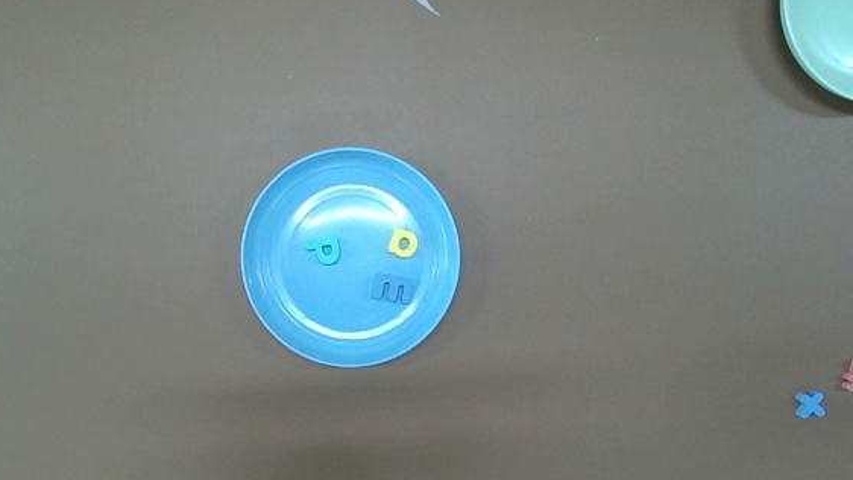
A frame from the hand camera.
Before I do anything, I need to know how wide the blue plate is. roughly 20.0 centimetres
